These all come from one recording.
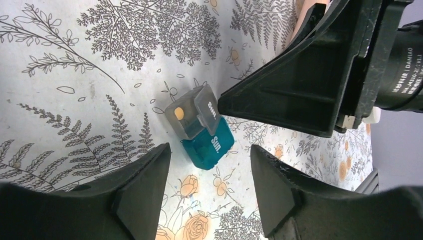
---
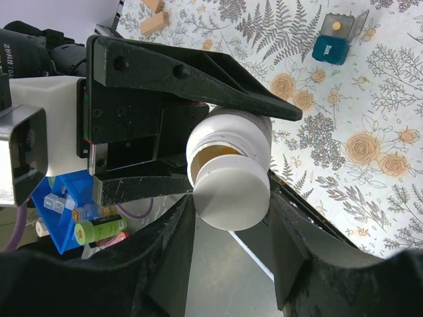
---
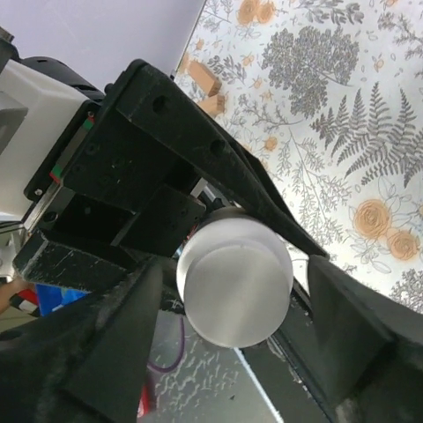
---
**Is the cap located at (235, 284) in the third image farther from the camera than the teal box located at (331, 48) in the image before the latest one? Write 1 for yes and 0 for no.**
0

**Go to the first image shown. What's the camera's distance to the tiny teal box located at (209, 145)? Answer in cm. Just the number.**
16.5

